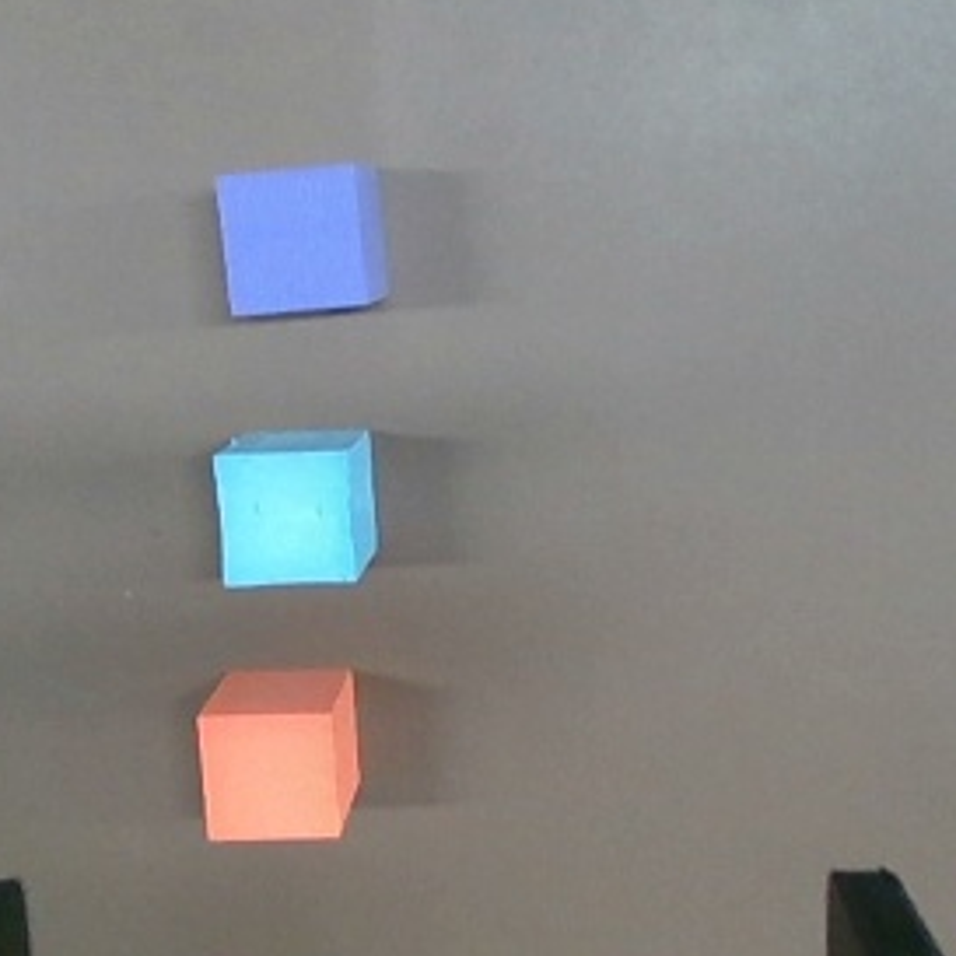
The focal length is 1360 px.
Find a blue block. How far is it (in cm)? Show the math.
Pixel: (295, 506)
Edge pixels: (223, 511), (373, 505)
Size in pixels = sqrt((373 - 223)^2 + (511 - 505)^2) = 150 px
Physical size: about 6.7 cm
Distance = focal length * physical size / size in pixels = 1360 * 6.7 / 150 = 60.7 cm
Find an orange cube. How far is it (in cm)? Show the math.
Pixel: (281, 775)
Edge pixels: (278, 670), (278, 838)
Size in pixels = 838 - 670 = 168 px
Physical size: about 7.9 cm
Distance = focal length * physical size / size in pixels = 1360 * 7.9 / 168 = 64.0 cm
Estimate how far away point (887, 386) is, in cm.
63.2
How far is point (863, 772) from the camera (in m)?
0.662
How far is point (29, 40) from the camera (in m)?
0.630
